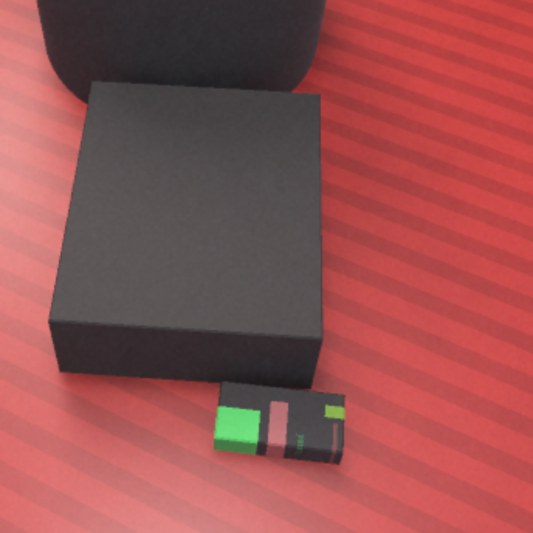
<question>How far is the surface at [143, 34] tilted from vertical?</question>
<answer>1°</answer>
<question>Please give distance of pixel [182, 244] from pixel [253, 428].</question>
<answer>8.4 centimeters</answer>
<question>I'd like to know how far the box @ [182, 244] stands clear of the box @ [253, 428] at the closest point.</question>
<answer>0.5 centimeters</answer>
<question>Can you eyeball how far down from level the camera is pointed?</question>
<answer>56°</answer>
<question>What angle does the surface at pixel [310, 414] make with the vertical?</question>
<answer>90°</answer>
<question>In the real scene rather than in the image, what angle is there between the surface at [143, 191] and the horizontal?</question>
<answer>0°</answer>
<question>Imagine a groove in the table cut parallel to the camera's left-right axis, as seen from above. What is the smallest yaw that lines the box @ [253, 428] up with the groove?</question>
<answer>4°</answer>
